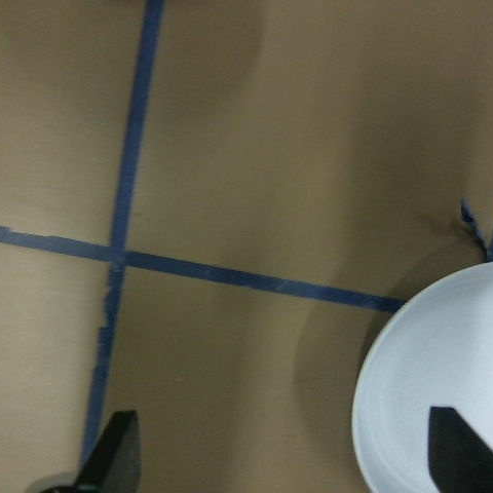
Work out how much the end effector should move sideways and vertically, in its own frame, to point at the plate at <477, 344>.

147mm right and 28mm down.

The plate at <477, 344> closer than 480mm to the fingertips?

Yes.

